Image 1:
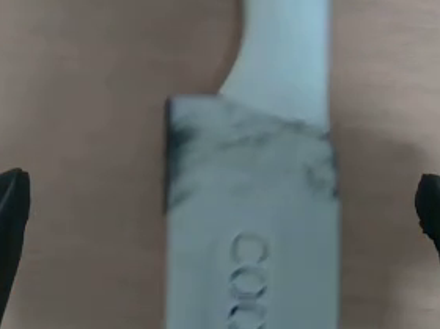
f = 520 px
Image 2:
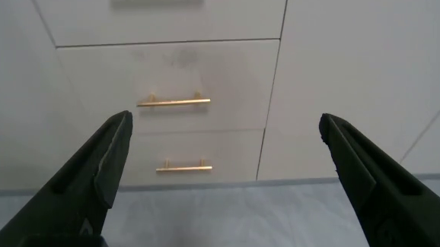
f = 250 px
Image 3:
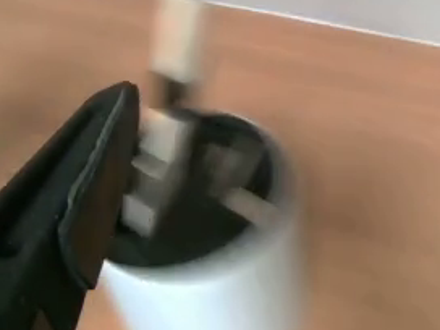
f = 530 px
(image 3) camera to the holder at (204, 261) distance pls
374 mm
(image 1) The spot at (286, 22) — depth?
127 mm
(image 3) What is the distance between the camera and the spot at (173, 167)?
385 mm
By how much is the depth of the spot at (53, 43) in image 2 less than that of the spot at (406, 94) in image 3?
254 mm
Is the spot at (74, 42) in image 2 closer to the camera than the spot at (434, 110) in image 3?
yep
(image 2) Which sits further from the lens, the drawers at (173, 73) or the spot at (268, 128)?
the spot at (268, 128)
